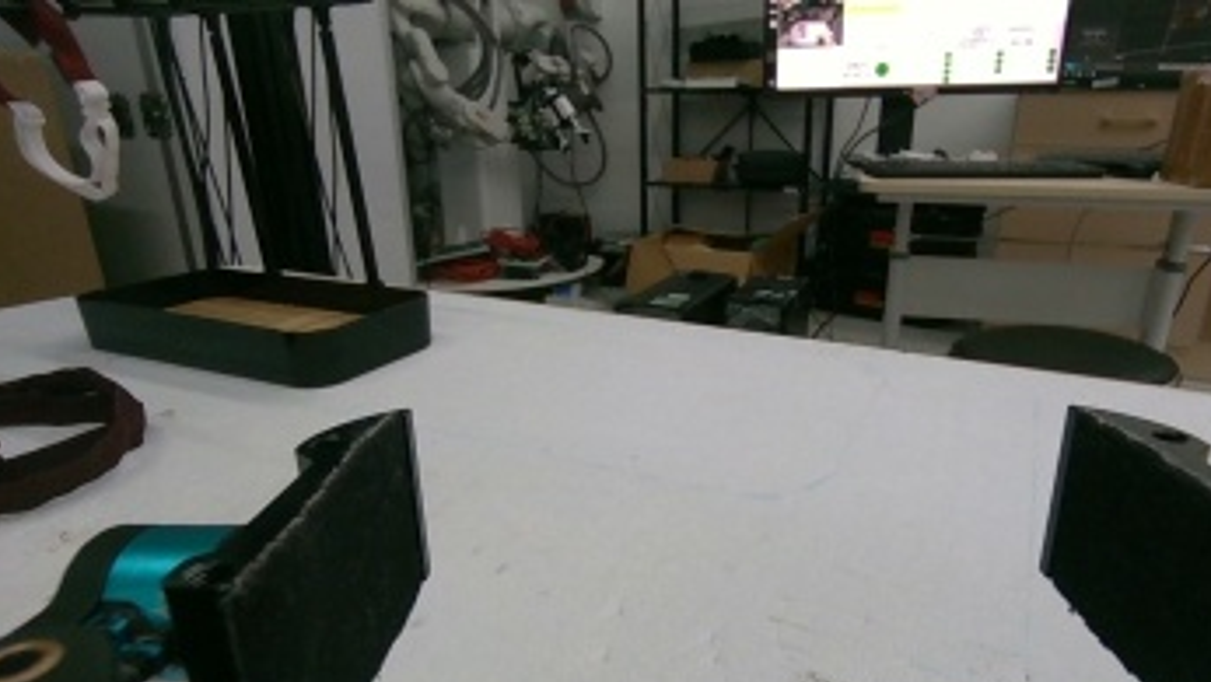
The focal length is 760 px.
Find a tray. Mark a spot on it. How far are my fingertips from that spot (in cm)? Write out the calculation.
Where the fingertips would meet: at (713, 463), depth ≈ 11.2 cm
Tray: at (302, 334), depth ≈ 37.4 cm
Forward = object depth - fingertip depth = 37.4 - 11.2 = 26.2 cm
Right of the fingertips ≈ -18.2 cm
Down from the fingertips ≈ -4.8 cm
Distance = sqrt(forward^2 + right^2 + down^2) = sqrt(26.2^2 + (-18.2)^2 + (-4.8)^2) = 32.3 cm
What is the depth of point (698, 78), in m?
3.089
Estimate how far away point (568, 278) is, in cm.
303.9
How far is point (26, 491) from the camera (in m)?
0.267
